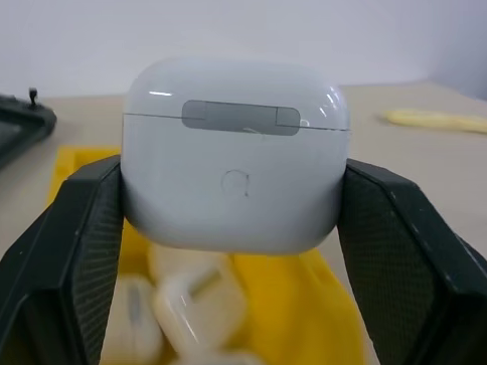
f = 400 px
will need to grip the case, how wide is it
Answer in mm. Roughly is fine. Reply in plain English.
Around 50 mm across.
